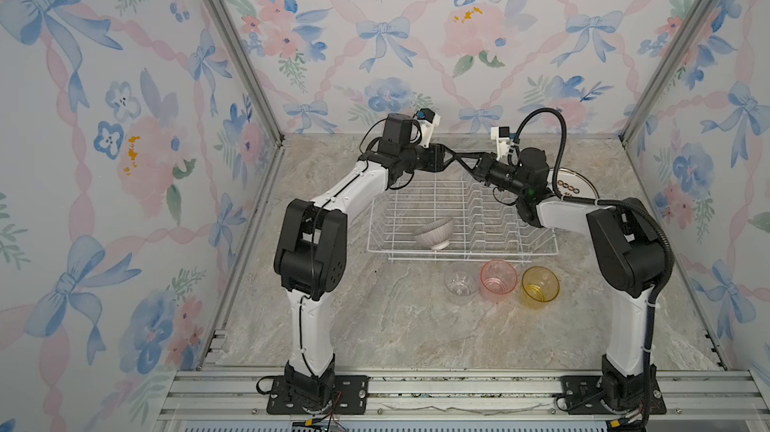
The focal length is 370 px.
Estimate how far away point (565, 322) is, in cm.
85.5
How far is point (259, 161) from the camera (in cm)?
116.9
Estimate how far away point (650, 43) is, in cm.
100.4
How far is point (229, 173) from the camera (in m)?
1.000
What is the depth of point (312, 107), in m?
1.175
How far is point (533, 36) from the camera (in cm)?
99.1
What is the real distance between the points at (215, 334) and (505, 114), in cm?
100.2
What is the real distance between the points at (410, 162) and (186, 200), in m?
0.491
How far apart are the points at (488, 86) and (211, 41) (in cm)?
75.6
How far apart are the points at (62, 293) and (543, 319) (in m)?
0.880
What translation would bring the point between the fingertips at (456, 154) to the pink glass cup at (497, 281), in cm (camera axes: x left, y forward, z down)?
-10.2, -0.9, 31.6
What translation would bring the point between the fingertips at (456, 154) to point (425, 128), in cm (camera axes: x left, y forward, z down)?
7.8, -5.3, -6.0
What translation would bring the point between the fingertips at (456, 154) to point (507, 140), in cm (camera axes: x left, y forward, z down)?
-12.0, -3.4, -3.4
